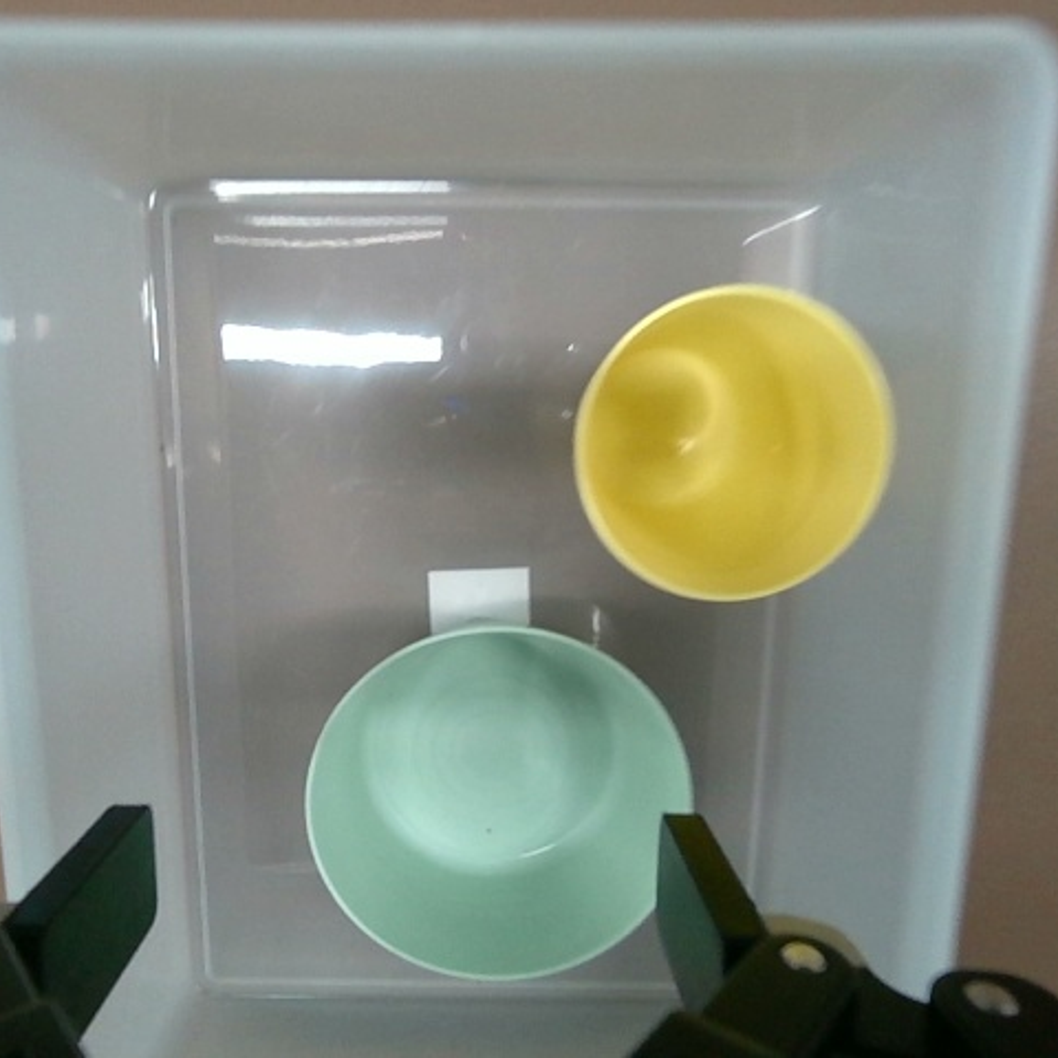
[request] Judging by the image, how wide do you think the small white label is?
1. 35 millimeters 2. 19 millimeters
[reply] 2. 19 millimeters
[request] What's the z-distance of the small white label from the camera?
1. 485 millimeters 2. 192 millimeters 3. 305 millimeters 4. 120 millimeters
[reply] 3. 305 millimeters
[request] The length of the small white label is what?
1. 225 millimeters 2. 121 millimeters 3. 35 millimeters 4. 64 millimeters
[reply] 3. 35 millimeters
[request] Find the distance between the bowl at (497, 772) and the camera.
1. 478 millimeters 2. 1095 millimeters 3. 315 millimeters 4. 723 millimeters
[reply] 3. 315 millimeters
